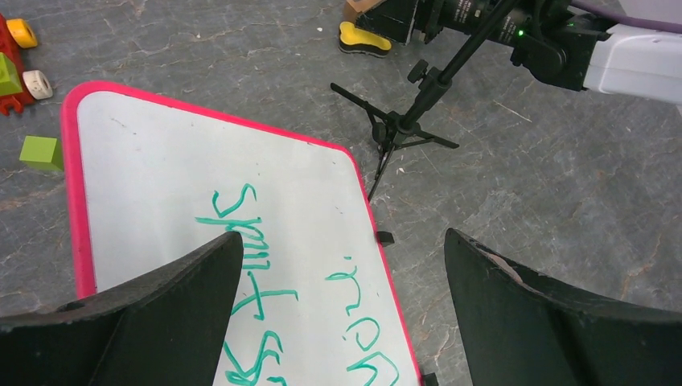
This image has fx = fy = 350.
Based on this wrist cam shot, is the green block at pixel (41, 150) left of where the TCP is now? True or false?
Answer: True.
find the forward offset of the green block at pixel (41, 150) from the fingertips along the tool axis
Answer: Still 158 millimetres.
